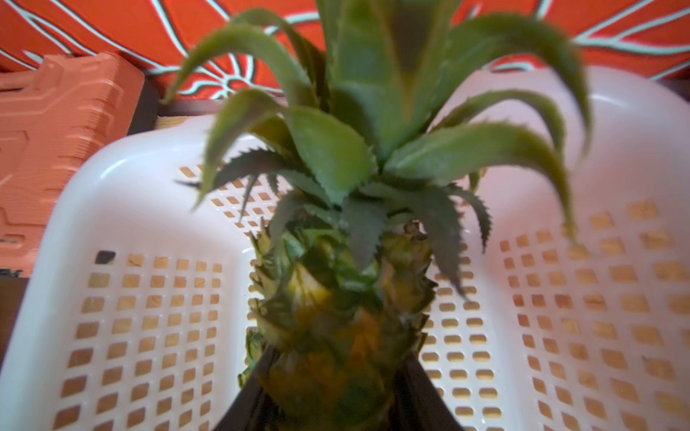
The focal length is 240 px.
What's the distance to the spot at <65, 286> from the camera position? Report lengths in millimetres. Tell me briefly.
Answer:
Roughly 106 mm from the viewpoint.
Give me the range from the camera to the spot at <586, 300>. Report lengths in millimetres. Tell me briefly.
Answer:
Estimated at 112 mm.
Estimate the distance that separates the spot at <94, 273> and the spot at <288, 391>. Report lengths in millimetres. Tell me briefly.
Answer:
That's roughly 117 mm.
